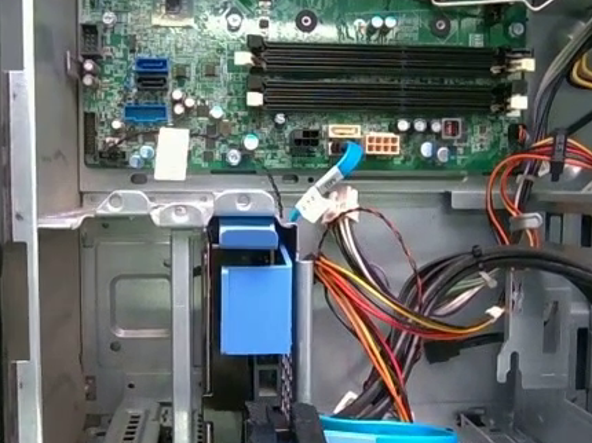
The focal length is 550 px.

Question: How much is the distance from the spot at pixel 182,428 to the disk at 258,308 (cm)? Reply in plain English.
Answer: It's about 4.4 cm.

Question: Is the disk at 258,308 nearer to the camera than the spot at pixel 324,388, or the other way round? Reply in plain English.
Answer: The disk at 258,308 is nearer the lens.

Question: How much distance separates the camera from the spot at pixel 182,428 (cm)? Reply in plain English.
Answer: Close to 16.1 cm.

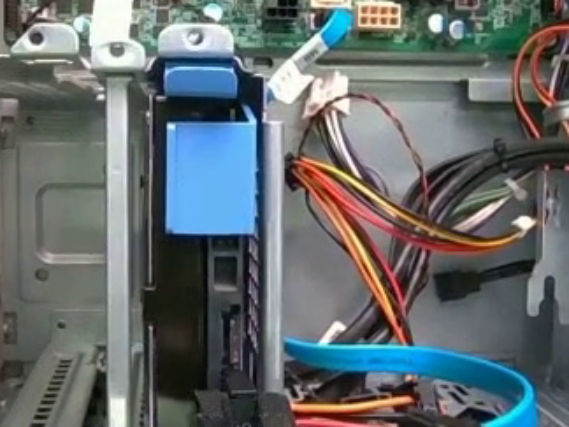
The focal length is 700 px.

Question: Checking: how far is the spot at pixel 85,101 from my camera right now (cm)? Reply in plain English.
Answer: The depth is 29.7 cm.

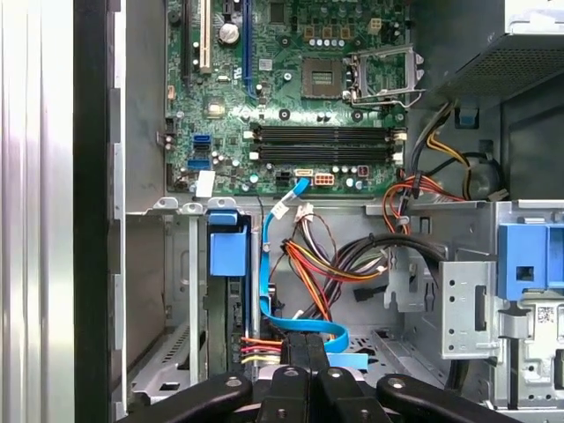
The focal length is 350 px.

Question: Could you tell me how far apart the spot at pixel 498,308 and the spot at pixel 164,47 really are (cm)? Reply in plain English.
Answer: Estimated: 37.0 cm.

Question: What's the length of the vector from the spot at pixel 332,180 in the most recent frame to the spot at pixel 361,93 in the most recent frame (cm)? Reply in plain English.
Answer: That's roughly 9.3 cm.

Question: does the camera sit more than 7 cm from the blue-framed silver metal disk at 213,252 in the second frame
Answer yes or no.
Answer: Yes.

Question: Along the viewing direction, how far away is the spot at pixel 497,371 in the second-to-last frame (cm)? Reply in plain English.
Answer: I'd say 18.5 cm.

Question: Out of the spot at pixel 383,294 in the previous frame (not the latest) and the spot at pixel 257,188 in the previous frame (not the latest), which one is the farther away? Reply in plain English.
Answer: The spot at pixel 383,294 in the previous frame (not the latest) is the farther one.

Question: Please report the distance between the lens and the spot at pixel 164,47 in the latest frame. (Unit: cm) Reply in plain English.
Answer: Close to 35.3 cm.

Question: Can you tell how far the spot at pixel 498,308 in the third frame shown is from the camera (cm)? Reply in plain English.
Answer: Around 21.6 cm.

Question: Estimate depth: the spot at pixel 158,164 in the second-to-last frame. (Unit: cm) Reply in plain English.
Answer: Roughly 16.2 cm from the viewpoint.

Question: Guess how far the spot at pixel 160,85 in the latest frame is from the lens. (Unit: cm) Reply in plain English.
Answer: Looks like 34.3 cm.

